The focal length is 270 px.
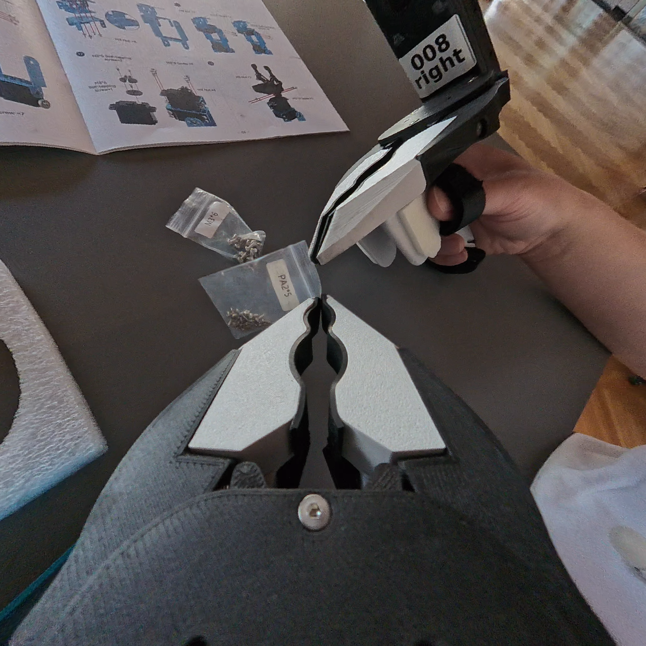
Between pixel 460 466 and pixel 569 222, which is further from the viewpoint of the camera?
pixel 569 222

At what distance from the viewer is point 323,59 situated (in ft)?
0.981

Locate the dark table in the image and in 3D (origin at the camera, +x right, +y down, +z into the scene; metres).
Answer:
(122, 279), at (-0.115, -0.025, 0.156)

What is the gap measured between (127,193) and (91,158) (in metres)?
0.035

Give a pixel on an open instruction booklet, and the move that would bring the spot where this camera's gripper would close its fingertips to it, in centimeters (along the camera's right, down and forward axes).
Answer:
(168,70), offset (-12.8, -19.6, 7.3)

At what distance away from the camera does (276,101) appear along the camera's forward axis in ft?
0.822

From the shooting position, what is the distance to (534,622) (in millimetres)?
38

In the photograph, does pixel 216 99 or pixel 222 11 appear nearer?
pixel 216 99

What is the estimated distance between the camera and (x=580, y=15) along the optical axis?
4.976 m

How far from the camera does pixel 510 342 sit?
0.729 feet

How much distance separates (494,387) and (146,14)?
1.424 ft

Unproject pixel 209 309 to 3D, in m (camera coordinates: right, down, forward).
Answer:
(-0.069, -0.008, 0.164)

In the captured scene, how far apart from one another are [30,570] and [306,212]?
0.236 meters

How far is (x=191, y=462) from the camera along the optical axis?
0.062m

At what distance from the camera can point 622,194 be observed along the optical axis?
2.868 m

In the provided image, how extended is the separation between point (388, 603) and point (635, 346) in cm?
32.9

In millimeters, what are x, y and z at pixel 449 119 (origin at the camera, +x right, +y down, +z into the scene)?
(66, -106, 142)

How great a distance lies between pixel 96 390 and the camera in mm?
134

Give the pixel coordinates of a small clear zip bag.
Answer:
(251, 297)

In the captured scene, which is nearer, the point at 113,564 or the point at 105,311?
the point at 113,564
